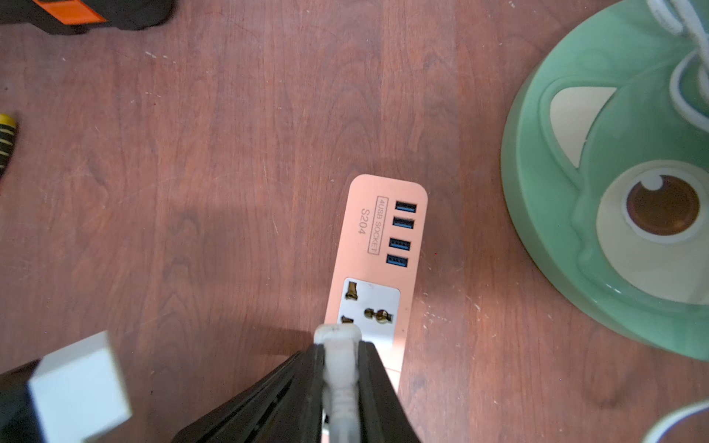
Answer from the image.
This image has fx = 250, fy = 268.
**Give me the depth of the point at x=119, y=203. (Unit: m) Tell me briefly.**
Approximately 0.214 m.

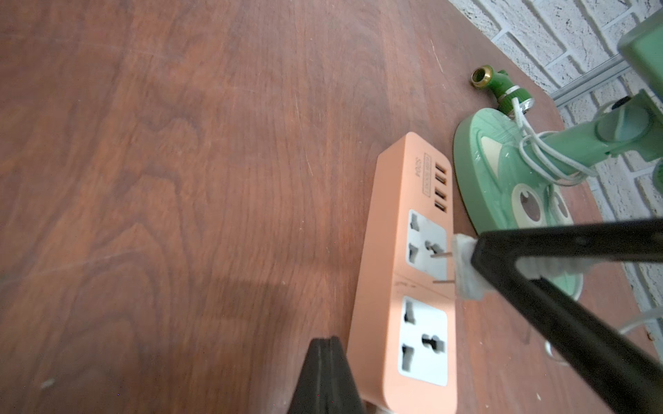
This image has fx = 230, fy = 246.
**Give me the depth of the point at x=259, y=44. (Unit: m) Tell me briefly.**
Approximately 0.157 m.

